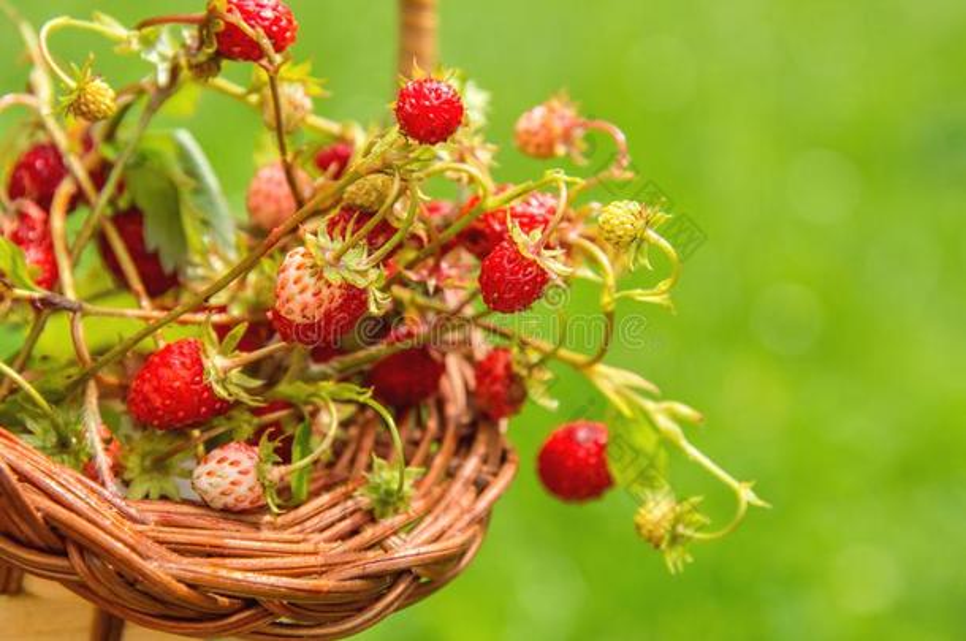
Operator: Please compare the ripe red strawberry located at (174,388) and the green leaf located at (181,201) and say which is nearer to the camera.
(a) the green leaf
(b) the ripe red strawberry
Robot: b
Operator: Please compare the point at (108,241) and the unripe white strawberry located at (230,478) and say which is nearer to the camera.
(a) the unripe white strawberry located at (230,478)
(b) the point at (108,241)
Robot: a
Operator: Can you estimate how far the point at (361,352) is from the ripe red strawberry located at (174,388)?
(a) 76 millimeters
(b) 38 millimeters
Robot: b
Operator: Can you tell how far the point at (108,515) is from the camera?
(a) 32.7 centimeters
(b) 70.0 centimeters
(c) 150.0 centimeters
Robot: a
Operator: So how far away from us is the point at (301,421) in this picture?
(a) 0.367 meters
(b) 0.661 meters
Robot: a
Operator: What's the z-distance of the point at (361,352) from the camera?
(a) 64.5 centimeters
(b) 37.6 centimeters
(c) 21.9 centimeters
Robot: b
